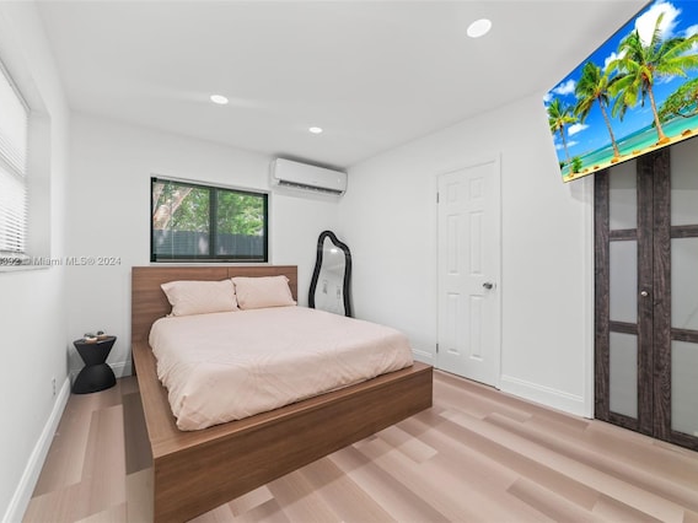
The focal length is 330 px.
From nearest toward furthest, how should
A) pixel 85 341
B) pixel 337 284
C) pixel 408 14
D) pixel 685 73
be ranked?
pixel 685 73, pixel 408 14, pixel 85 341, pixel 337 284

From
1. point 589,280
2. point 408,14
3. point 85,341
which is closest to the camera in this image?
point 408,14

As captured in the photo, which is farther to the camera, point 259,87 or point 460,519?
point 259,87

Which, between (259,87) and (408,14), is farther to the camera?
(259,87)

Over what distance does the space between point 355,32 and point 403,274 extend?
7.98 ft

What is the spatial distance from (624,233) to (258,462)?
268 cm

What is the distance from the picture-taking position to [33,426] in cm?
175

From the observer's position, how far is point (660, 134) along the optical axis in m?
1.57

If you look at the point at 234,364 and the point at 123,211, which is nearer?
the point at 234,364

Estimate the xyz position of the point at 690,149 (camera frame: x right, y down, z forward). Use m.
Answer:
(2.05, -0.68, 1.91)

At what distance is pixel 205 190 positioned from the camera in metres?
3.84

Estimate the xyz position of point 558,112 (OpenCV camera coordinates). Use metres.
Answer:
(1.40, -1.00, 2.14)

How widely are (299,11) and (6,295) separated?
1.96m

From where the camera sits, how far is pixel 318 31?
1.96 meters

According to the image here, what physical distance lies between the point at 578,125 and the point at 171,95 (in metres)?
3.05

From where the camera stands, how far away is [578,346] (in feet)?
7.76

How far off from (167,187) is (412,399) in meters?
3.29

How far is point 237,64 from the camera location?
2.30m

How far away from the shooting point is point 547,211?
2.53 meters

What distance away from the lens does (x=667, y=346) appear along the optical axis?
200 centimetres

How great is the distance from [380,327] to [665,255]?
6.37 feet

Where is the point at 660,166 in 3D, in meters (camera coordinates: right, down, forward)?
(1.99, -0.61, 2.02)

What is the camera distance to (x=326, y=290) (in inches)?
178
